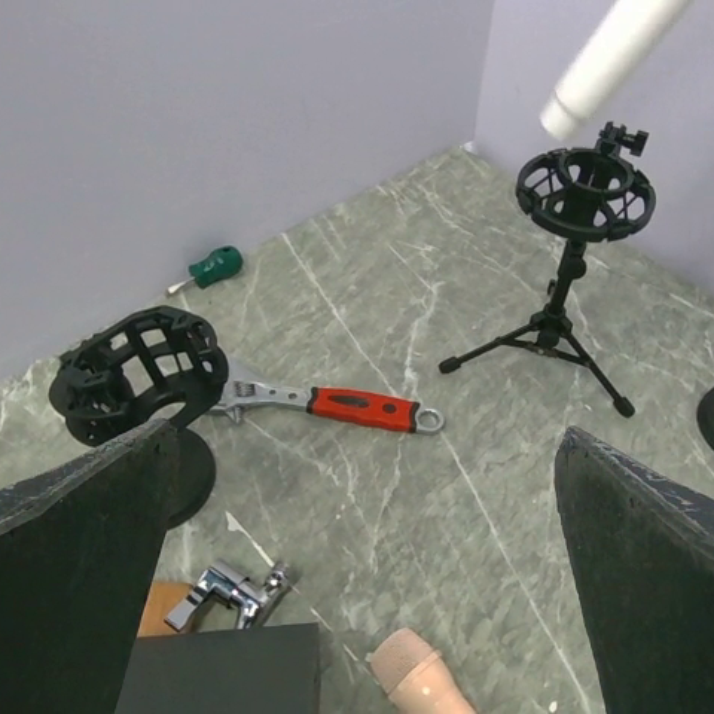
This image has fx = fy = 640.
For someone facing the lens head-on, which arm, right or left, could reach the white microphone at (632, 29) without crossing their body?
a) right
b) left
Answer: b
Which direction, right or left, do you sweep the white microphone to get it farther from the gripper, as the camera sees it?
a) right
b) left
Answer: a
